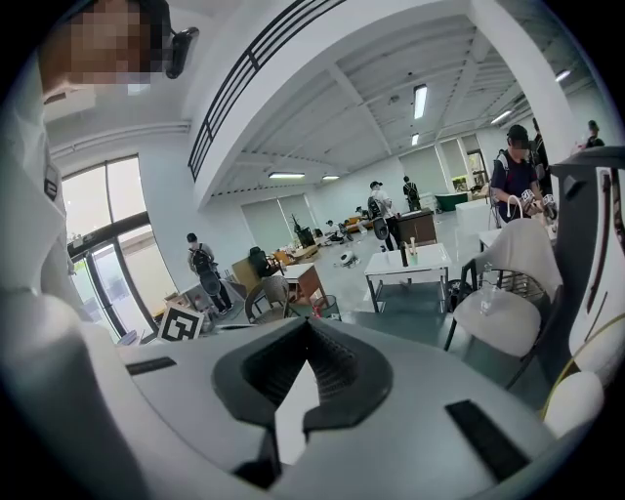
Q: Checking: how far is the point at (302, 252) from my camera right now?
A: approx. 4.99 m
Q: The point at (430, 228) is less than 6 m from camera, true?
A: yes
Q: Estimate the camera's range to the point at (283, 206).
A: approx. 5.36 m
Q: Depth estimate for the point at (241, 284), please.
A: approx. 1.59 m
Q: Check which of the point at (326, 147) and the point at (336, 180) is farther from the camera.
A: the point at (336, 180)
